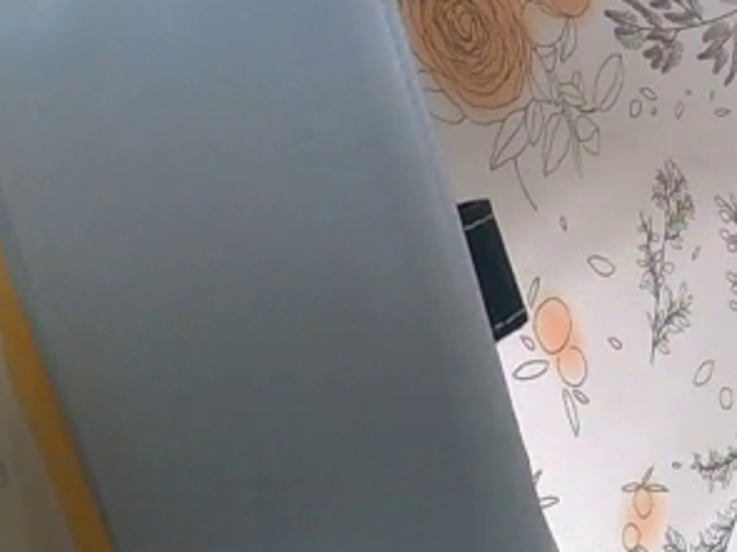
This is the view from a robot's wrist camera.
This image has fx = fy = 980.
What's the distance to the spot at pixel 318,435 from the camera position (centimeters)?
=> 11.4 cm.
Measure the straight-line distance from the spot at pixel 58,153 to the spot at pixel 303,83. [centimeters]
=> 3.1 cm.
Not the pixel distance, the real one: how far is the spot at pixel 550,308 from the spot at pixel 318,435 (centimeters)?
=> 9.9 cm.
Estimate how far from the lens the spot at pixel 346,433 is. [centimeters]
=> 11.3 cm.
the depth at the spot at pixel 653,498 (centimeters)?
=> 21.3 cm.
